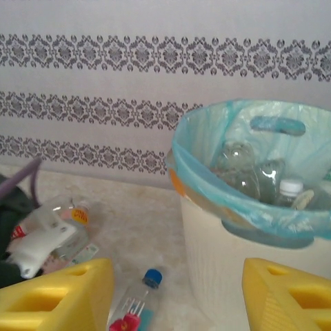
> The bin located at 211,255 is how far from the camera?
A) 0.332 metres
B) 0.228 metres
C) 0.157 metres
A) 0.332 metres
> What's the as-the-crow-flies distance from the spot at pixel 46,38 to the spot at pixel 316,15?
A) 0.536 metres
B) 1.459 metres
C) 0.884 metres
A) 0.536 metres
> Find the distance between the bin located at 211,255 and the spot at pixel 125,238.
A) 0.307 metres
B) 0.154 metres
A) 0.307 metres
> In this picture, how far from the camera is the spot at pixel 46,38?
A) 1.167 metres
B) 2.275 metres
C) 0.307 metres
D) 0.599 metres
D) 0.599 metres
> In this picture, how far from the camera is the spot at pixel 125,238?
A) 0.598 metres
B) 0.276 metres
A) 0.598 metres
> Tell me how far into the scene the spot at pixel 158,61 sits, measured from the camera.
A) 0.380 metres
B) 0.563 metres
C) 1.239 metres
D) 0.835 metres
B) 0.563 metres
